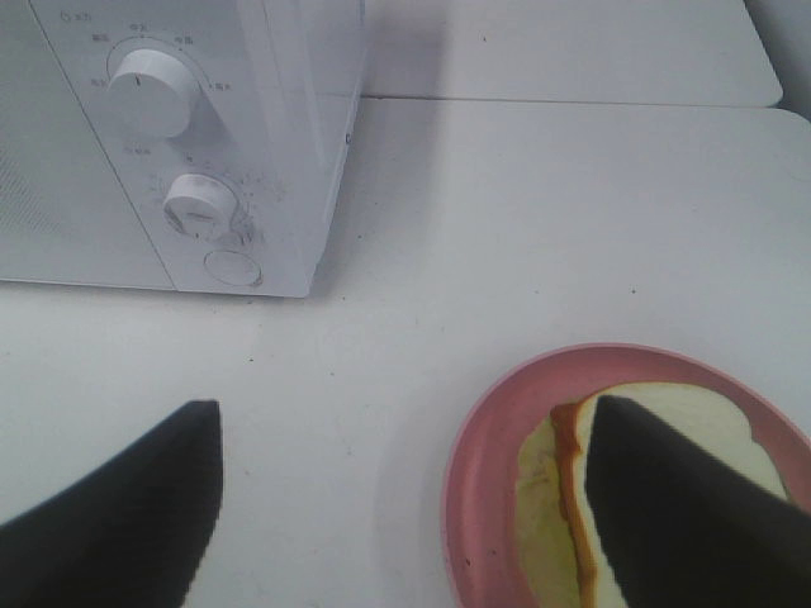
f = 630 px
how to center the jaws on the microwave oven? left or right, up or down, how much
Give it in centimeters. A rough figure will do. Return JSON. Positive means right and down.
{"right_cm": -10, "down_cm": -3}
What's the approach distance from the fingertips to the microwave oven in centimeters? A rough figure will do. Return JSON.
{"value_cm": 21}
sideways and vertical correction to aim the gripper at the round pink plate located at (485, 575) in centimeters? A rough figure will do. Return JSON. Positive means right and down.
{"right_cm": 4, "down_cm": 18}
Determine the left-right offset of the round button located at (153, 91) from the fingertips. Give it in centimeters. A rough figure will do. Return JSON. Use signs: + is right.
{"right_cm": -11}
